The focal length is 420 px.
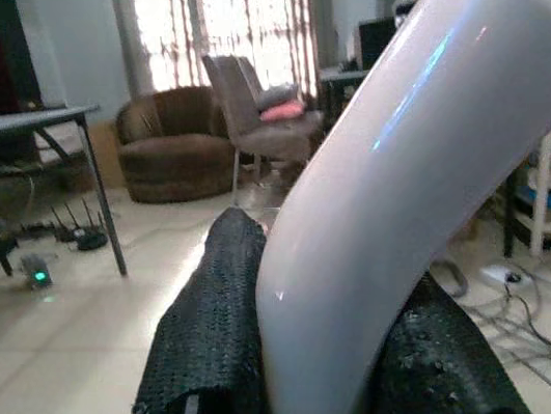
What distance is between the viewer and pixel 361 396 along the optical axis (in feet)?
0.209

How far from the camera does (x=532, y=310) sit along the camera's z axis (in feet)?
3.536

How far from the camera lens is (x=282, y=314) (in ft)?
0.216

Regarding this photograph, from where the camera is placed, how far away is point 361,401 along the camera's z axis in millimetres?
64

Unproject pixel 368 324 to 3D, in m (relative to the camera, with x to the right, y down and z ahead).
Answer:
(0.014, 0.017, 0.062)

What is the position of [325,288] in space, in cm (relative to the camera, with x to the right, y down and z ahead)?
(0.7, 1.2, 6.2)

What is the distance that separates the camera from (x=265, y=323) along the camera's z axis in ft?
0.223

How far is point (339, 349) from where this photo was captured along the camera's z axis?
0.062m

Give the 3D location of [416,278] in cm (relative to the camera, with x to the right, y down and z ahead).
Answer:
(2.1, 1.1, 6.4)

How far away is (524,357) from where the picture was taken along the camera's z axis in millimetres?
936

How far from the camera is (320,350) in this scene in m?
0.063

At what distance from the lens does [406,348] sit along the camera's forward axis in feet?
0.190
